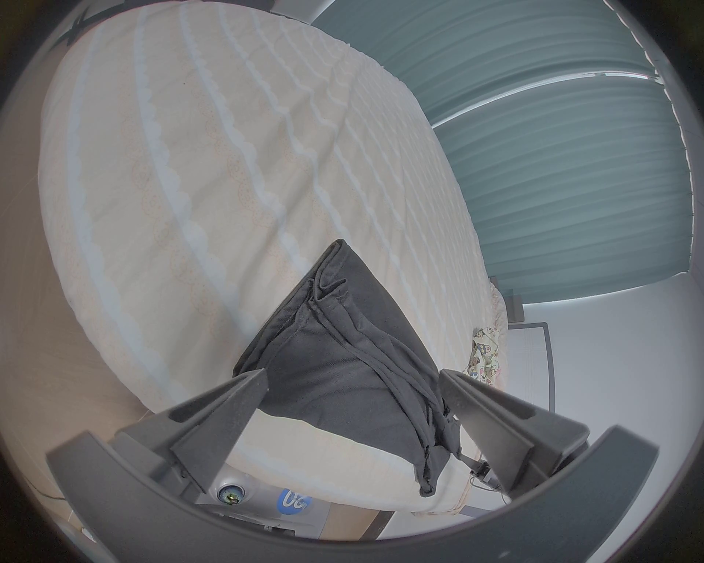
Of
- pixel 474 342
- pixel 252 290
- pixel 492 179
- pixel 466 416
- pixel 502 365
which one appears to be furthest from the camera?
pixel 492 179

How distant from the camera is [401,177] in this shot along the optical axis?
15.74 inches

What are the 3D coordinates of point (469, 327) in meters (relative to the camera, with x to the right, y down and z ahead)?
(0.450, 0.174, 0.644)

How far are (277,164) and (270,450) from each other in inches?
11.09

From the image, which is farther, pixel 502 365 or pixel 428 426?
pixel 502 365

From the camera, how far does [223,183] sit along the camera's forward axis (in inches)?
5.34

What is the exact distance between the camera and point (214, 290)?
0.412 feet

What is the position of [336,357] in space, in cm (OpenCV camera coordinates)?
(-1.5, 7.9, 19.1)

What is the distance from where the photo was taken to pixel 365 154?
1.005 ft

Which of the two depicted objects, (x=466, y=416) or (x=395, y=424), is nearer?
(x=466, y=416)

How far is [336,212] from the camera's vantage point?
0.761 feet

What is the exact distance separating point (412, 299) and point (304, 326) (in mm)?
233

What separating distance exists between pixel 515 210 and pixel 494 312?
86.5 cm

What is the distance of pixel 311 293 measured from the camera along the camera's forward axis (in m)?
0.183

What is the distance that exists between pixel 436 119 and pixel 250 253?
175.5 cm

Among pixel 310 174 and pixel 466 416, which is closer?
pixel 466 416

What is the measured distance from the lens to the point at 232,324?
132mm

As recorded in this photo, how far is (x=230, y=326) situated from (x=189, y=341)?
0.033 meters

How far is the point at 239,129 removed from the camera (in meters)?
0.146

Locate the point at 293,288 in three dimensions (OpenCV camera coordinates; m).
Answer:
(-0.055, 0.006, 0.177)

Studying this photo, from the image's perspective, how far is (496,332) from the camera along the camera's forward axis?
0.674 m

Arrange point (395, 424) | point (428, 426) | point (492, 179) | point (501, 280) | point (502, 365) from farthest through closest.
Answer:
point (501, 280) > point (492, 179) > point (502, 365) > point (428, 426) > point (395, 424)

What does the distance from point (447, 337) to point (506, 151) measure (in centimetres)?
154.3
